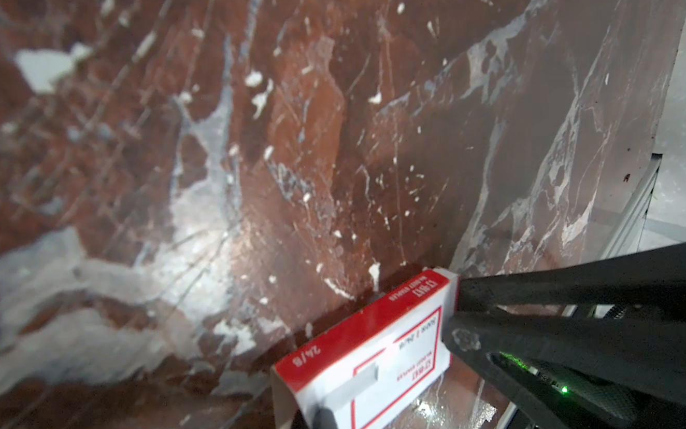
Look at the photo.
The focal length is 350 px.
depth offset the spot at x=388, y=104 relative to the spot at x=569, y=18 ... -0.069 m
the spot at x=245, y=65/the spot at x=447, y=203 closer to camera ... The spot at x=245, y=65
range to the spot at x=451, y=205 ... 0.132 m
